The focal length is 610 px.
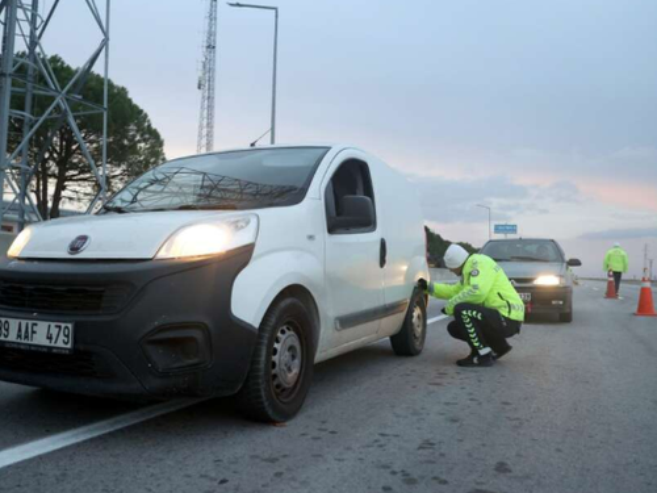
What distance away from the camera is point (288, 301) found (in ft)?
11.4

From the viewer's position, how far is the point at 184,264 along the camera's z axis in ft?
9.77

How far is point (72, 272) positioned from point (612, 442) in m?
2.95

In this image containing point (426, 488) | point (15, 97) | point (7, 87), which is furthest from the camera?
point (15, 97)

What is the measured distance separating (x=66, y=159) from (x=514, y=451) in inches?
1116

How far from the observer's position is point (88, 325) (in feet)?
9.38

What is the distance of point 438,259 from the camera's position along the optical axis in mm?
7569

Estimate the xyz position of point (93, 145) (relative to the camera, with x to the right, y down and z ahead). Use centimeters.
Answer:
(-1078, -465, 2778)

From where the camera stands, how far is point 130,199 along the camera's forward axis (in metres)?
4.18

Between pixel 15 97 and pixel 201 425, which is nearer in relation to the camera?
pixel 201 425

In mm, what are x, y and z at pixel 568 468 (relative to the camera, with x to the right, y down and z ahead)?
(1115, 1034, 2870)

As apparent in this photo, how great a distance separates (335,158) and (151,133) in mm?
28528

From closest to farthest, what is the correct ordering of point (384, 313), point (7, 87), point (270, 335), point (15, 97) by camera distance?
point (270, 335) < point (384, 313) < point (7, 87) < point (15, 97)

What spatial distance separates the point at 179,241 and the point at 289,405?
118 cm

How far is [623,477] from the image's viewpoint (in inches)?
109

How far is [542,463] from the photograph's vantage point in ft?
9.62

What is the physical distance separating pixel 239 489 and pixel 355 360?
3.25 m

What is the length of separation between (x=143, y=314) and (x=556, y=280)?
8.17 meters

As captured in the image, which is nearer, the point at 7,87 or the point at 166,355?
the point at 166,355

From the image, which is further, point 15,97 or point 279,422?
point 15,97

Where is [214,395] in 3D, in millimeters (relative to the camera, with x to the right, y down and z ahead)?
(-571, 745, 3049)

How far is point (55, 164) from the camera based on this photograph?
2782 centimetres

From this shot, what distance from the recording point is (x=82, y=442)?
9.86ft
